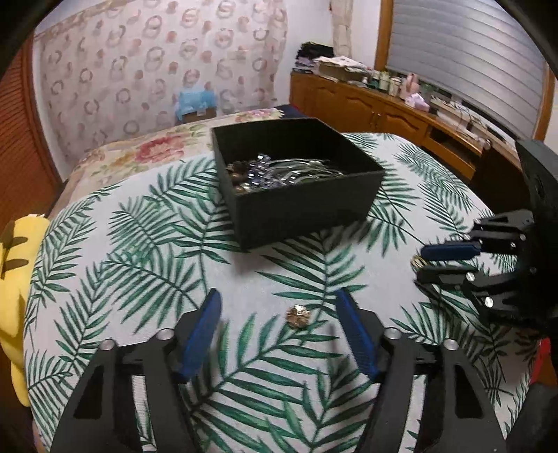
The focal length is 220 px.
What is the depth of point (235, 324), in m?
0.129
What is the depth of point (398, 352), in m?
0.061
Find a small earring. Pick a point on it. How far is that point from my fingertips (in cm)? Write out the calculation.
Where the fingertips would meet: at (278, 293), depth ~ 13.1 cm
Small earring: at (298, 315), depth ~ 13.4 cm
Forward = object depth - fingertip depth = 13.4 - 13.1 = 0.3 cm
Right of the fingertips ~ 1.3 cm
Down from the fingertips ~ 1.7 cm
Total distance = sqrt(forward**2 + right**2 + down**2) = sqrt(0.3**2 + 1.3**2 + 1.7**2) = 2.2 cm
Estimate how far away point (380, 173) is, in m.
0.155
